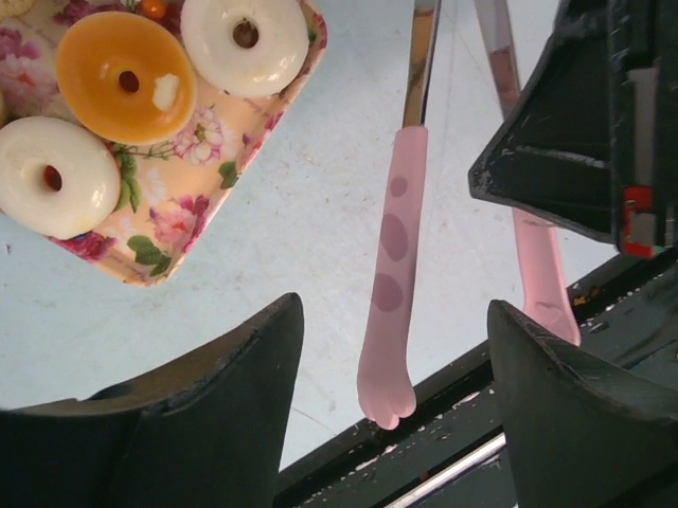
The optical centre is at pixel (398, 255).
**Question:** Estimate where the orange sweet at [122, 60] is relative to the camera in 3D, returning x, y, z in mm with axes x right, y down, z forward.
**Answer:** (-150, -105, 244)

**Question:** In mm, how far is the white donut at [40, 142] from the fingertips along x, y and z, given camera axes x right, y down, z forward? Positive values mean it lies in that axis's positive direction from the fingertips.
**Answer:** (-196, -80, 101)

